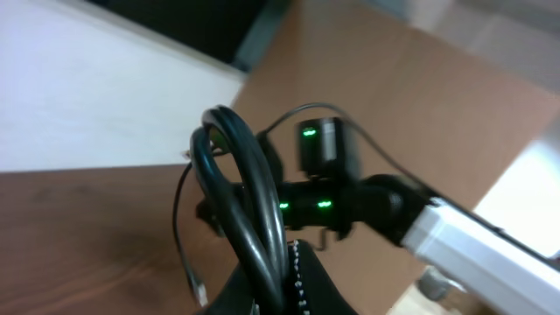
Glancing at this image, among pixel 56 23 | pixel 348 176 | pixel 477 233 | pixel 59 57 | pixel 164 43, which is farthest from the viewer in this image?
pixel 164 43

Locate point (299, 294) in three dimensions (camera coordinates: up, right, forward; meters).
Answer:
(-0.032, 0.004, 0.065)

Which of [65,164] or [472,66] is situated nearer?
[65,164]

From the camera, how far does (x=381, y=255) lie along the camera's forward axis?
829mm

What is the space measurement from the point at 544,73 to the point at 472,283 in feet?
11.373

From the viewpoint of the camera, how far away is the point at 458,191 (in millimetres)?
760

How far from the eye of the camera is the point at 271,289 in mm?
67

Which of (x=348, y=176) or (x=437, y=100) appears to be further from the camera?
(x=437, y=100)

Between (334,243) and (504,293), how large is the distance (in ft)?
2.174

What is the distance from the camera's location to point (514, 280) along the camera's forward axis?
0.238 m

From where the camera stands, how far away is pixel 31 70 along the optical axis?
520 millimetres

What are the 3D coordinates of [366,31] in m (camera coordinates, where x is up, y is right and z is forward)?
(0.381, 0.253, 0.850)

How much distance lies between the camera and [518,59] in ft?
8.981

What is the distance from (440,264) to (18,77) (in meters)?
0.718

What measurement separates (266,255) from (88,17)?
67.0cm

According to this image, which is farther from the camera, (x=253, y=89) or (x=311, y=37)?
(x=253, y=89)

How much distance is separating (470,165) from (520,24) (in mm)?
2965

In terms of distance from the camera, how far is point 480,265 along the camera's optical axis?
0.248 m

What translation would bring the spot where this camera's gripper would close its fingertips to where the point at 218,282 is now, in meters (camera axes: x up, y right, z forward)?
(-0.251, -0.145, 0.553)

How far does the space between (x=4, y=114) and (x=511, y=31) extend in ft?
12.211

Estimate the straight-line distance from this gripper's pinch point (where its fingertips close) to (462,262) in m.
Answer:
0.236

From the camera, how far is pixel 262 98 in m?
1.001

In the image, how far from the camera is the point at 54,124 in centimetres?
61.0

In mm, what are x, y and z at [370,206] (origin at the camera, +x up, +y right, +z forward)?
(-49, 89, 286)

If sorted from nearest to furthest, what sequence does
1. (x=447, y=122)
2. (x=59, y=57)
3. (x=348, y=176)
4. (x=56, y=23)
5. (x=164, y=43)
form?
(x=348, y=176) < (x=56, y=23) < (x=59, y=57) < (x=164, y=43) < (x=447, y=122)

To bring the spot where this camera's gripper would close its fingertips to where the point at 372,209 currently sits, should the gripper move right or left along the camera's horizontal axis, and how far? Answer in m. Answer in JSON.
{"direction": "right", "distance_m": 0.091}

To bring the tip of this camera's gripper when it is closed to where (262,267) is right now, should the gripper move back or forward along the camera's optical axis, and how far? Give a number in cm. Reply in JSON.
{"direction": "back", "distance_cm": 2.7}
